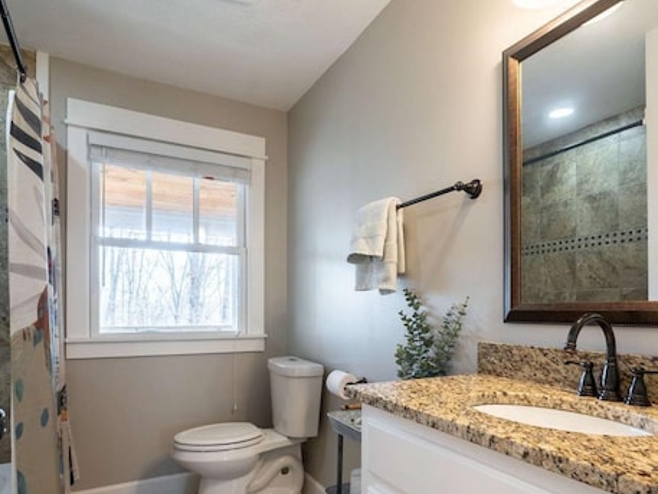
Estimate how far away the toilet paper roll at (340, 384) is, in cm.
187.0
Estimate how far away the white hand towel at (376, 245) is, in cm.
162.8
